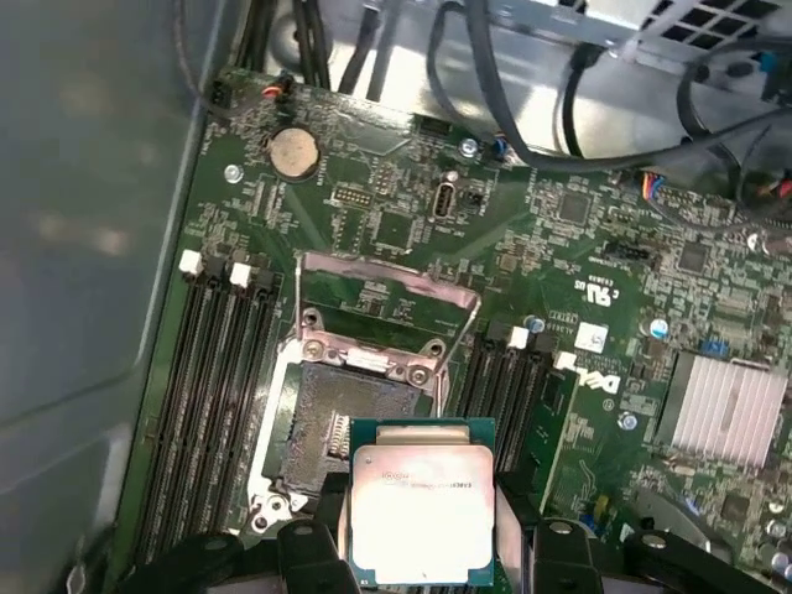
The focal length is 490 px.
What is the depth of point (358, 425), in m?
0.15
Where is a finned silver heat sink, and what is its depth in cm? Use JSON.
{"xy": [724, 401], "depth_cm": 21.4}
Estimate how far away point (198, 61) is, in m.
0.19
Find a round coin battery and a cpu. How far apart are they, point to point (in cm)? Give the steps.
Round coin battery: pixel (295, 151), depth ~ 20.5 cm
Cpu: pixel (423, 512), depth ~ 14.7 cm
Offset across the image ~ 13.6 cm
Depth offset = 20.5 - 14.7 = 5.8 cm
Distance = sqrt(offset across the image**2 + depth offset**2) = sqrt(13.6**2 + 5.8**2) = 14.8 cm
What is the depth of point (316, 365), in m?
0.21
